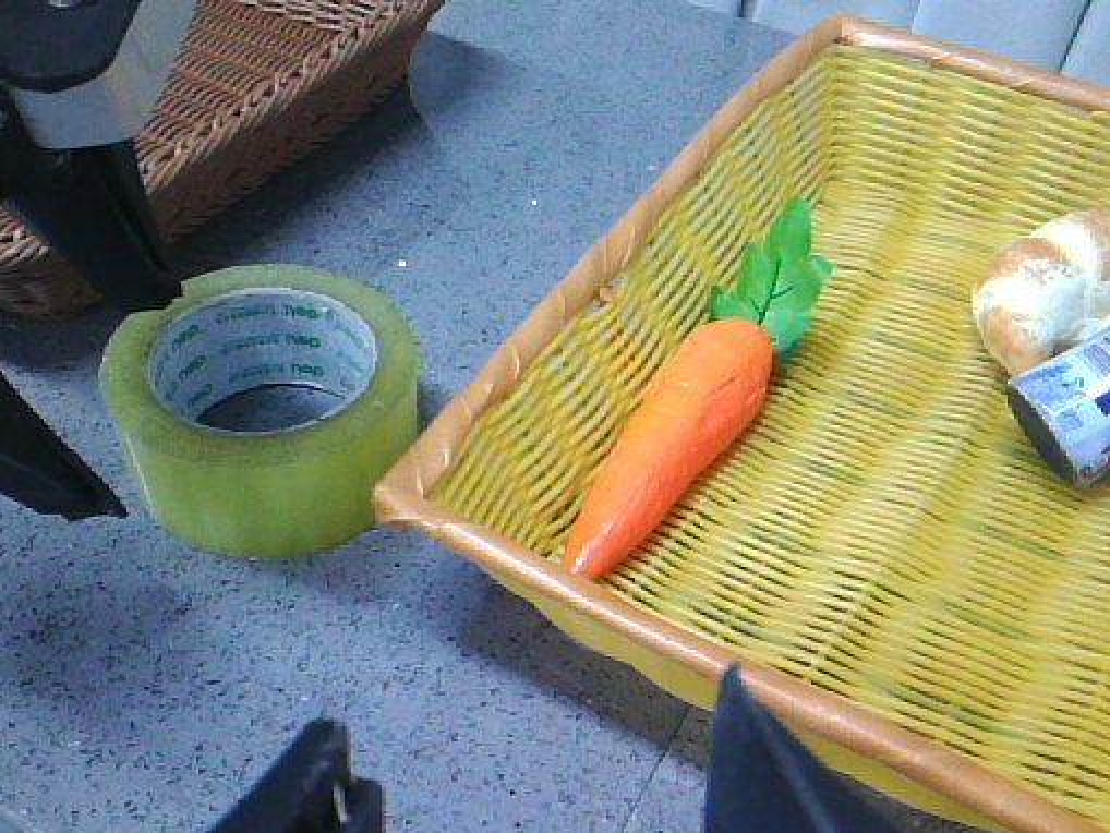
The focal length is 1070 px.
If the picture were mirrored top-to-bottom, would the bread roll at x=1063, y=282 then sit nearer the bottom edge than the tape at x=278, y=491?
yes

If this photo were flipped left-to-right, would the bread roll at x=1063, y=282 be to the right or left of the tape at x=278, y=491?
left

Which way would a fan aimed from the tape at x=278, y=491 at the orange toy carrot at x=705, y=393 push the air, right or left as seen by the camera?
right

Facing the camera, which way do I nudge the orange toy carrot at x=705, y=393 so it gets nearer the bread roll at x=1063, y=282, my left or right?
left

